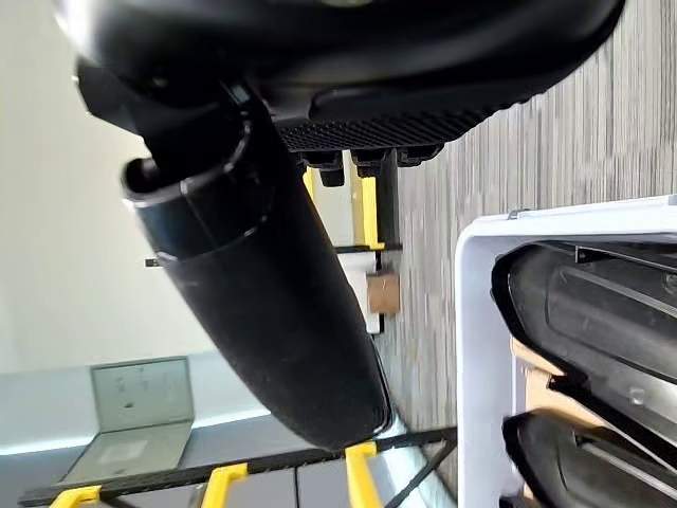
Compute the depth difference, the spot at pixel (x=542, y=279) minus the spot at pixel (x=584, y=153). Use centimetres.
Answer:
about -45.3 centimeters
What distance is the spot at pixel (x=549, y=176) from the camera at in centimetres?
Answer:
about 93.2 centimeters
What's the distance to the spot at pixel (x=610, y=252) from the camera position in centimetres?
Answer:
about 28.2 centimeters
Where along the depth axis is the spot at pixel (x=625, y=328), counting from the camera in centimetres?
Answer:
about 27.6 centimeters
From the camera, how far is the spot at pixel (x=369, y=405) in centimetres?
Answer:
about 8.8 centimeters
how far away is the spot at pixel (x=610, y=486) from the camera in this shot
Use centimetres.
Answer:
about 32.4 centimeters
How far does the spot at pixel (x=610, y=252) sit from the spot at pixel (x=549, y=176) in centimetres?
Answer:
about 79.1 centimeters
